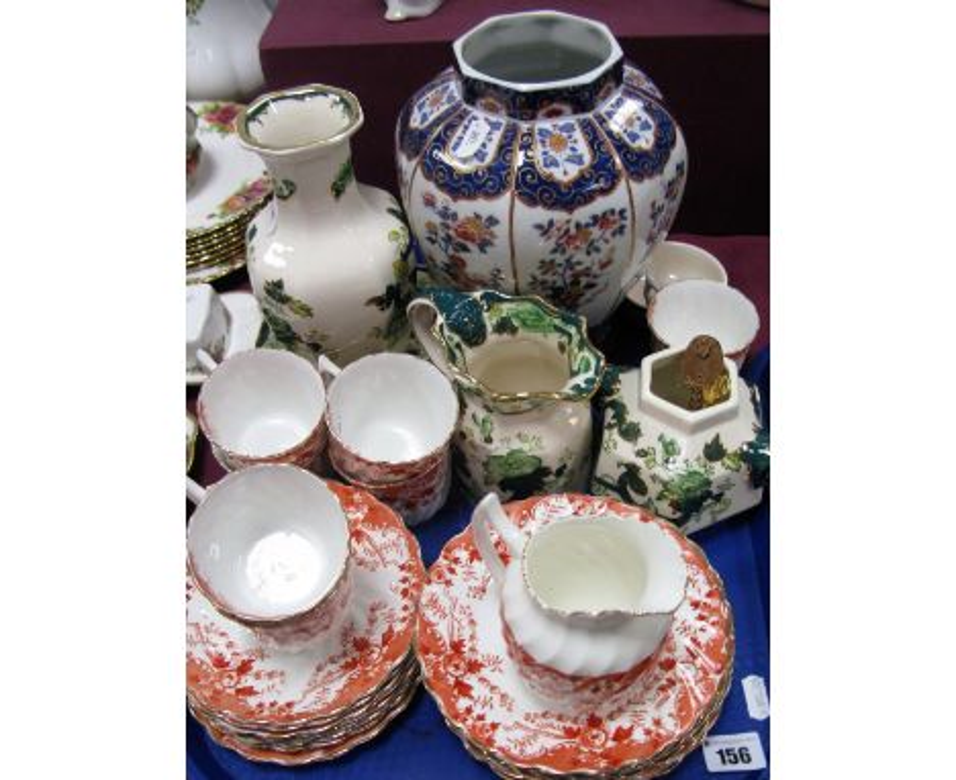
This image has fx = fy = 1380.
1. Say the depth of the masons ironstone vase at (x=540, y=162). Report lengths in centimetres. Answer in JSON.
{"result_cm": 82}
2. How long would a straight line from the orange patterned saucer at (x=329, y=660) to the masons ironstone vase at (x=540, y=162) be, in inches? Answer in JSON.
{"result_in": 12}
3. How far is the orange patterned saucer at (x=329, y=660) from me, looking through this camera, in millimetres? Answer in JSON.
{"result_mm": 787}
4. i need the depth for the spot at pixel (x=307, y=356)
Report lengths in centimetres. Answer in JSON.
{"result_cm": 93}
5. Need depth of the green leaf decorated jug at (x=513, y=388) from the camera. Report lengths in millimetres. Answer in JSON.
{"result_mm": 891}
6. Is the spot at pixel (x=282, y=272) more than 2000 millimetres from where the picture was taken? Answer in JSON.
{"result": false}
